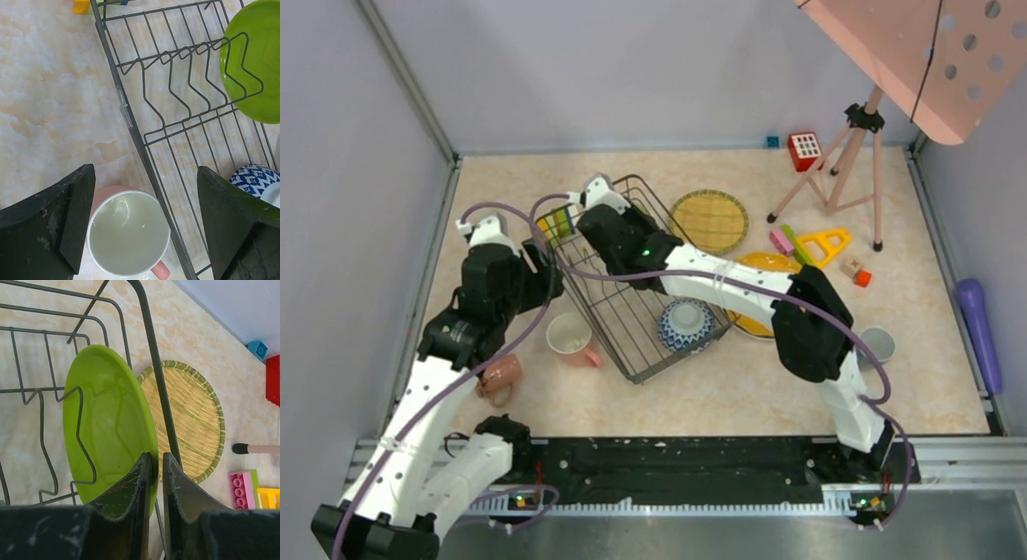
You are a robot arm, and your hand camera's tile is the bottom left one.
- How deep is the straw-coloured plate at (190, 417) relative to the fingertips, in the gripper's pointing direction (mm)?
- 173 millimetres
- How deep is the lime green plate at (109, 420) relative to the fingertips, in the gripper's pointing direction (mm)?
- 55 millimetres
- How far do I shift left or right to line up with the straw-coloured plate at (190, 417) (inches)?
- right 1.8 inches
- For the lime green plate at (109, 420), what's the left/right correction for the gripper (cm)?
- left 4.1 centimetres
